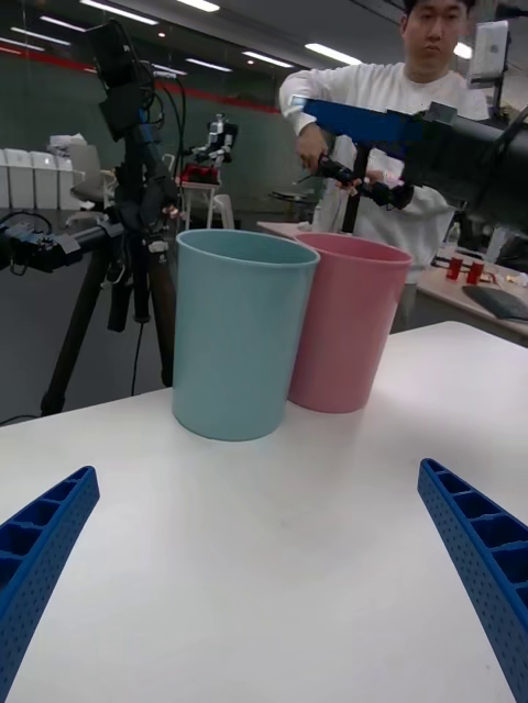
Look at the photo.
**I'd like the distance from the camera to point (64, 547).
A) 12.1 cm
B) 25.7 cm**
A

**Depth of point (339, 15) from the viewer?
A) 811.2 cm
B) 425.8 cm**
B

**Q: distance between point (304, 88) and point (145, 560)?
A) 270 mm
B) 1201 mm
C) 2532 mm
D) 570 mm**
B

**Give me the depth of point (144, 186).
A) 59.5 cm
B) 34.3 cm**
A

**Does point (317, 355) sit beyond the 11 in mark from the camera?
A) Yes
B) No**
A

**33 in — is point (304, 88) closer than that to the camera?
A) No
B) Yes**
A

